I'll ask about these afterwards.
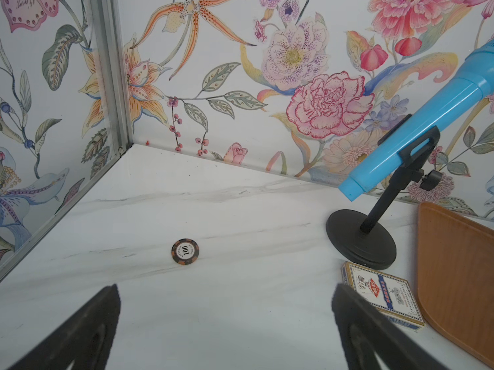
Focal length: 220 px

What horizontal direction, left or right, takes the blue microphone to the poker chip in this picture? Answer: left
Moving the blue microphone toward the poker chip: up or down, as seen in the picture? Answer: down
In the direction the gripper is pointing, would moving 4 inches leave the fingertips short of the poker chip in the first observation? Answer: yep
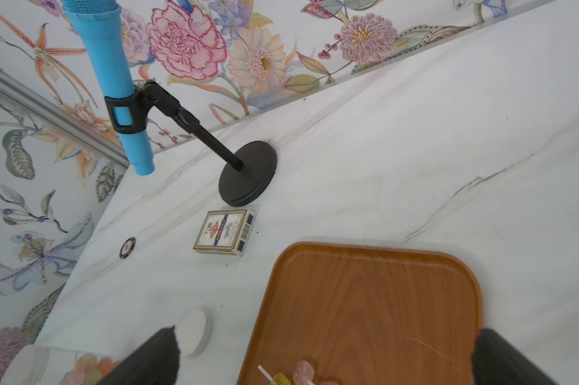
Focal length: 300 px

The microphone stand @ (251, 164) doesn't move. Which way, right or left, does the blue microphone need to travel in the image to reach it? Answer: right
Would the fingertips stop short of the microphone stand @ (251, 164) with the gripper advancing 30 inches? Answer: nope
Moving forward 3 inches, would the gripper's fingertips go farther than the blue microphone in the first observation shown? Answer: nope
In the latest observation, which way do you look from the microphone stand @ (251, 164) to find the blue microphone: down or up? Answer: up
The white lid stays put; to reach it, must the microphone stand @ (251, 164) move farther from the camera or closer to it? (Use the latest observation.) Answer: closer
